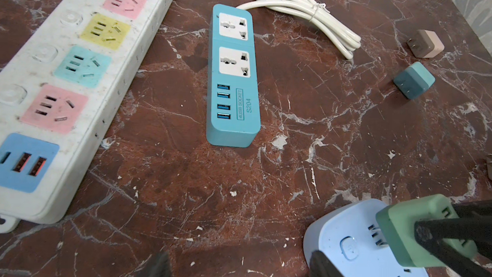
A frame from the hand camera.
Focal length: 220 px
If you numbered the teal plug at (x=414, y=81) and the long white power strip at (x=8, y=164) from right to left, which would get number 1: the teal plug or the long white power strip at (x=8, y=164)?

The teal plug.

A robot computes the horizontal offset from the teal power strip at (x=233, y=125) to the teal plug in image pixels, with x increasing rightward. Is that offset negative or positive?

Positive.

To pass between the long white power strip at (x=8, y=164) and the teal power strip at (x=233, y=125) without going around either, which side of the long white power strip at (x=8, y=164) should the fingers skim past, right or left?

Right.

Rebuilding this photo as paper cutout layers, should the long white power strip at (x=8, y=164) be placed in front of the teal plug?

Yes.

